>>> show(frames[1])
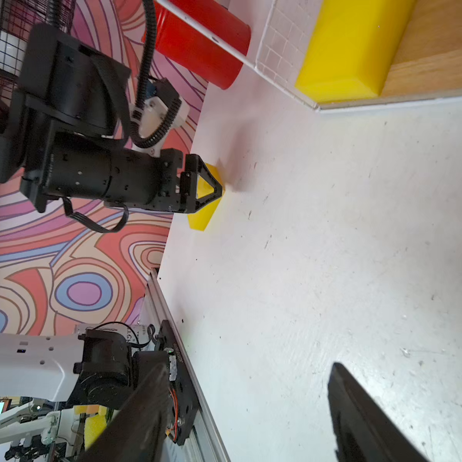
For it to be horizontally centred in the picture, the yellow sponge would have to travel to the left.
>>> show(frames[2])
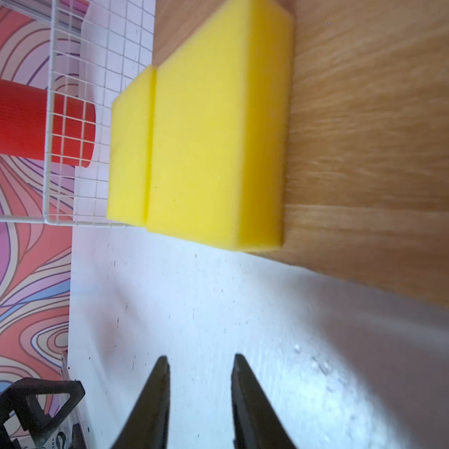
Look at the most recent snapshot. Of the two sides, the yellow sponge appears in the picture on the left.
